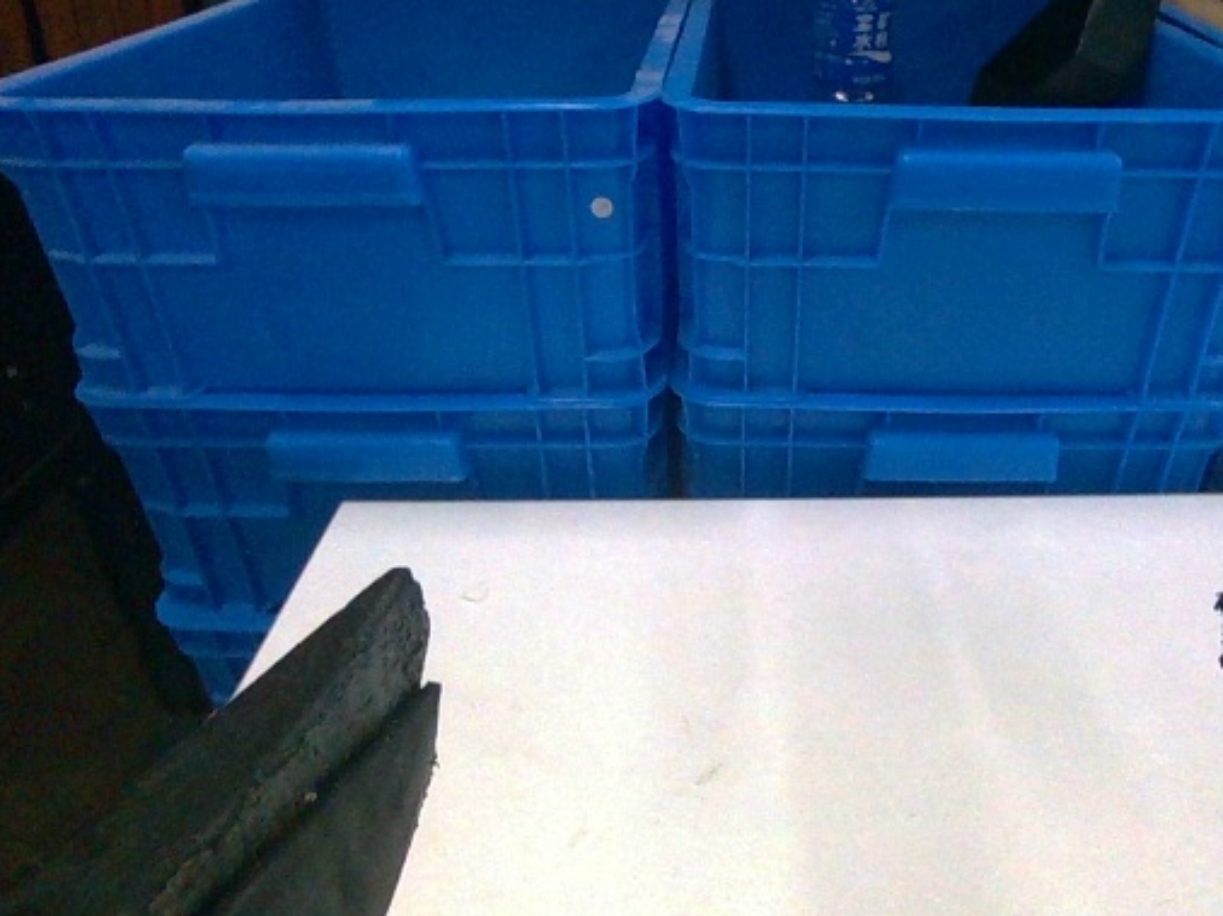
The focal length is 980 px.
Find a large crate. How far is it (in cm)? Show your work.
Location: (334, 182)
Opposite edges: (15, 183), (662, 187)
Apparent size = sqrt((662 - 15)^2 + (187 - 183)^2) = 647 px
Physical size ≈ 30.8 cm
Depth = focal length * physical size / apparent size = 980 * 30.8 / 647 = 46.7 cm
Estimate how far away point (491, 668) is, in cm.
42.9
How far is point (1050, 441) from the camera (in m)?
0.524
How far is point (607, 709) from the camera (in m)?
0.409
